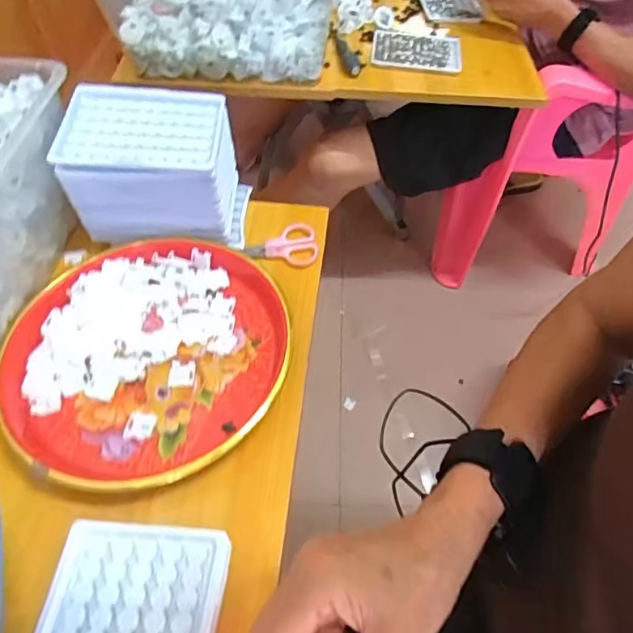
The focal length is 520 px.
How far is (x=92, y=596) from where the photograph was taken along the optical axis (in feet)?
1.09

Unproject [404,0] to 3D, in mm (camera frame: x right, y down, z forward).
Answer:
(149, -537, 818)

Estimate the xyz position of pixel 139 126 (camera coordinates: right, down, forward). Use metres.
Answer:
(-0.155, -0.168, 0.452)

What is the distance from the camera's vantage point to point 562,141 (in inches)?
33.27

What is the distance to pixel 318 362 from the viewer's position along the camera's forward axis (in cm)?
99.2

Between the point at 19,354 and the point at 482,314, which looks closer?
the point at 19,354

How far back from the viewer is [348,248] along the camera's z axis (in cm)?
113.0

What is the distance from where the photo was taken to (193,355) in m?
0.45

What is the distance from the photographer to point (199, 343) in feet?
1.48

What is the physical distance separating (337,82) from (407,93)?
0.10 metres

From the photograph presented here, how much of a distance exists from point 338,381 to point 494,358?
320 millimetres

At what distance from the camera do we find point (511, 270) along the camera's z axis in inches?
45.30

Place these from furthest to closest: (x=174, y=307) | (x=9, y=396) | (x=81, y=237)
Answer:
(x=81, y=237) → (x=174, y=307) → (x=9, y=396)

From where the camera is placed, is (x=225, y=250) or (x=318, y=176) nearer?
(x=225, y=250)

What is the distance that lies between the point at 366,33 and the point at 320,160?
21.2 centimetres

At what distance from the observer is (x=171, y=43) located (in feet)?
2.11

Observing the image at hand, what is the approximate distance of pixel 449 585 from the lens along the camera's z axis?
0.27 metres

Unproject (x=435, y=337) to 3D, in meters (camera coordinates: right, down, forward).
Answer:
(0.247, 0.042, 1.064)

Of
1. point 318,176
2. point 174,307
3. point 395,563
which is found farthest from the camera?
point 318,176

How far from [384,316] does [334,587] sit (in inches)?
33.35

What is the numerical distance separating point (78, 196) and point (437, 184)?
61.3cm

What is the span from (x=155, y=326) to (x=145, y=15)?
45.3 cm

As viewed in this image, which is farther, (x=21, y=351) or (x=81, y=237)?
(x=81, y=237)
